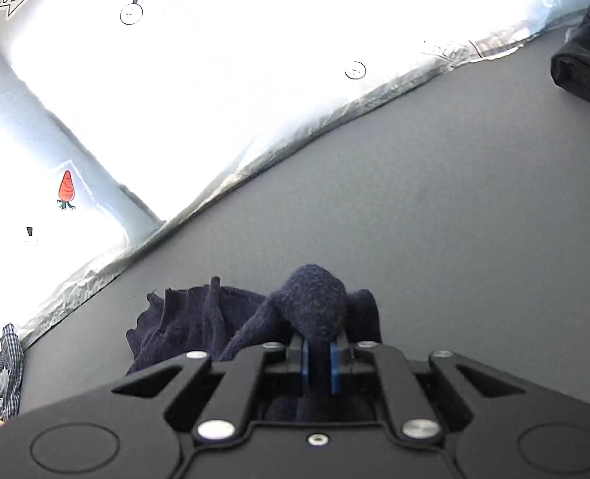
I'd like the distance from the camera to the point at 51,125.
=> Roughly 35.9 centimetres from the viewpoint.
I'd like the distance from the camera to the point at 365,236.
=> Roughly 31.8 centimetres from the viewpoint.
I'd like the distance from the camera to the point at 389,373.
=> Roughly 7.8 centimetres from the viewpoint.
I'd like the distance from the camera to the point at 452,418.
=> Roughly 6.5 centimetres from the viewpoint.
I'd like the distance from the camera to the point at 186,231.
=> Roughly 49.0 centimetres from the viewpoint.
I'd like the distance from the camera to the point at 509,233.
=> Roughly 24.2 centimetres from the viewpoint.
